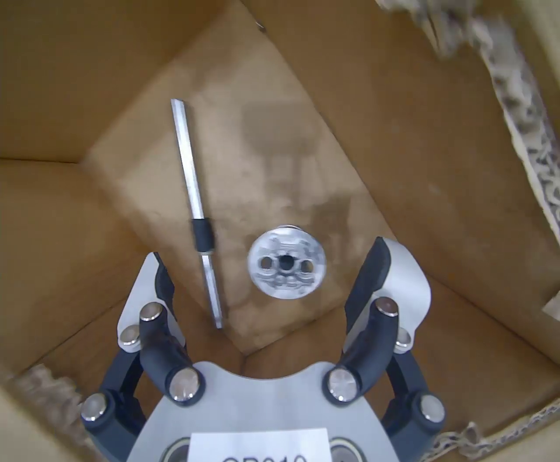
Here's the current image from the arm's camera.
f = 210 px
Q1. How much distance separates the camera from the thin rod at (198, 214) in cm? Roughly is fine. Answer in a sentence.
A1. The thin rod at (198, 214) lies at roughly 21 cm from the camera.

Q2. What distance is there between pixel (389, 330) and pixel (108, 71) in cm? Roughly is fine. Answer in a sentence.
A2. A straight line from pixel (389, 330) to pixel (108, 71) would be 24 cm long.

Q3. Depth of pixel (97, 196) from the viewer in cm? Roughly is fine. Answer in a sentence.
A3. In camera coordinates, pixel (97, 196) has a depth of 21 cm.

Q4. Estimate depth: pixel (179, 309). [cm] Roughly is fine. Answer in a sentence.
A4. In camera coordinates, pixel (179, 309) has a depth of 22 cm.

